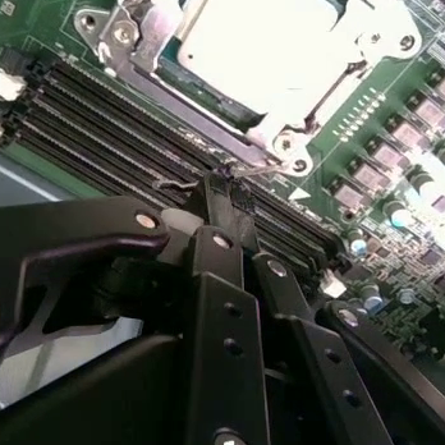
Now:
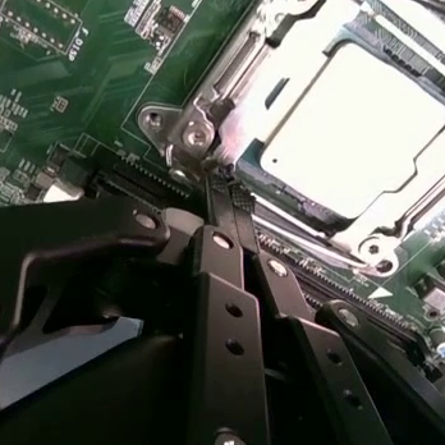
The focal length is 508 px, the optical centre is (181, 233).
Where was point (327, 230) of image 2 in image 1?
[244, 127]
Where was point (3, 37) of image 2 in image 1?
out of view
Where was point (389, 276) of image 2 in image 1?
[305, 177]
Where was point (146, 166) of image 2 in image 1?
[84, 67]
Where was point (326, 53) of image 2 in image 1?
out of view
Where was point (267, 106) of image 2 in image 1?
[181, 5]
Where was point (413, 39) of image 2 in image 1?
out of view
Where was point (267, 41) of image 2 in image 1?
out of view
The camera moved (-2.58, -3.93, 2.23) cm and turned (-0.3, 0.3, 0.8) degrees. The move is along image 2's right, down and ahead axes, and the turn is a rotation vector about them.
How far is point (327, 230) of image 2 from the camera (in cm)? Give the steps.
Same point in image 1: (244, 127)
Lens distortion: small
With the camera's turn undone = (244, 127) rotated by (0.3, -0.3, -0.8) degrees = (240, 123)
Shift in y = 123 - 230 = -107 px
Pixels from centre = 123 - 233 = -110 px
Depth = (focal length × move down - pixels from centre × move ahead) / shift = (508 × (-3.93) - (-110) × 2.23) / (-107) = (-1996.44 - (-245.3)) / (-107) = -1751.14 / (-107) = 16.4 cm
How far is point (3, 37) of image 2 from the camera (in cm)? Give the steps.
Same point in image 1: out of view, so can't triangulate
Depth by eye ≈ 13.9 cm
